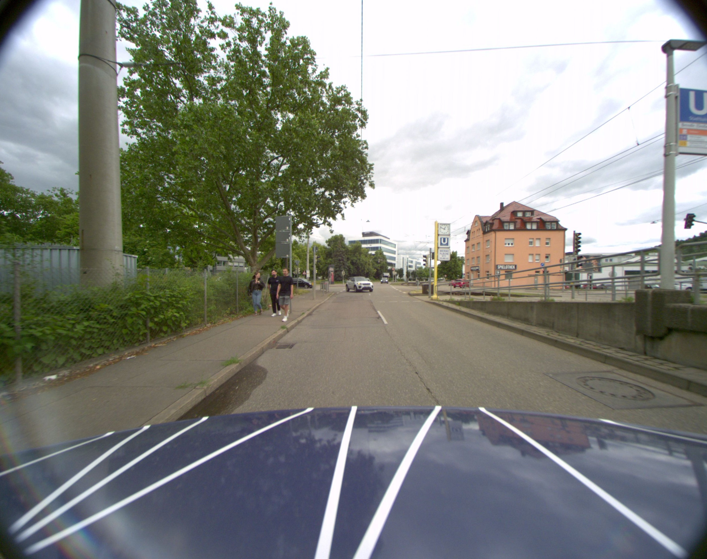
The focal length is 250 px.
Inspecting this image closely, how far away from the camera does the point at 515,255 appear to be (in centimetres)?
5029

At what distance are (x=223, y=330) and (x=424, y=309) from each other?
27.1 ft

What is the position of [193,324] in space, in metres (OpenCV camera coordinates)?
(-4.43, 1.16, 6.81)

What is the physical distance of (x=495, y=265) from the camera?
50.6m

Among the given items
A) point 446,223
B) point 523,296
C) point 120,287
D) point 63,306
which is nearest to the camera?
point 63,306

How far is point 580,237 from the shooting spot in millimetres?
16790

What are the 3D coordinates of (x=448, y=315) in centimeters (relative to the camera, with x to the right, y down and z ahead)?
(367, 129, 976)

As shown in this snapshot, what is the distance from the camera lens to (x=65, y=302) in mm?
3831

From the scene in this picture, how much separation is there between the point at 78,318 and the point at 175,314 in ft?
6.84

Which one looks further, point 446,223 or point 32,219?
point 32,219

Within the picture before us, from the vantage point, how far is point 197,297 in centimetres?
695

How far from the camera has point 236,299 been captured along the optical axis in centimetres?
921

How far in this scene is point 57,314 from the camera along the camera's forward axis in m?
3.91

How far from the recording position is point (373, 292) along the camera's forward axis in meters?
23.0

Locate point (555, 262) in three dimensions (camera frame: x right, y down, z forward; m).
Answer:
(40.20, -3.96, 49.70)

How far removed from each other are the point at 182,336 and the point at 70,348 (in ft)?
8.78

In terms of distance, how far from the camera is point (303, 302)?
1537cm

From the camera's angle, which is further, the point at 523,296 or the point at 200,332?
the point at 523,296

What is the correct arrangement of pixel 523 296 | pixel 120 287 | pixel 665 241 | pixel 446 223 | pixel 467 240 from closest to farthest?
pixel 665 241
pixel 120 287
pixel 446 223
pixel 523 296
pixel 467 240

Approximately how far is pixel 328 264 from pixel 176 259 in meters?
59.5

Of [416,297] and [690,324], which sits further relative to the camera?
[416,297]

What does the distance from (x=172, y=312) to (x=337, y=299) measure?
12.8 metres

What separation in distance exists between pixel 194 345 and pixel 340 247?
63.4 meters
